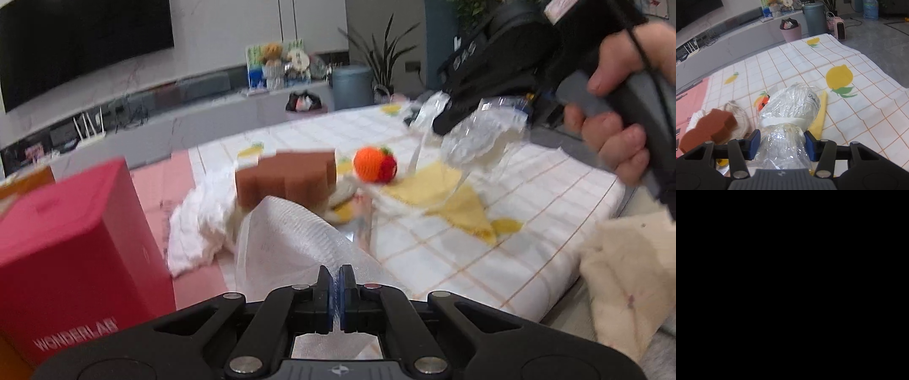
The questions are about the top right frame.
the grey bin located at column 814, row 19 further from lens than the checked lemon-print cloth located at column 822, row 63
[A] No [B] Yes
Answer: B
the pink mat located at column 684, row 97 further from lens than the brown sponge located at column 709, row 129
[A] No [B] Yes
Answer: B
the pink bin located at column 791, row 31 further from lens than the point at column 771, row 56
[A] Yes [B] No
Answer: A
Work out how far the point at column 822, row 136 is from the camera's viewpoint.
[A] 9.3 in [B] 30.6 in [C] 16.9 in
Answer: A
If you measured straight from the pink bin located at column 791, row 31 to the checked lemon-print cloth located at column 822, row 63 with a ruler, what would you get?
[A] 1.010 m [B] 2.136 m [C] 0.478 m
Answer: A
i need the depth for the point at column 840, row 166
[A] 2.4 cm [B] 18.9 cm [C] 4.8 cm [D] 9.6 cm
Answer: B
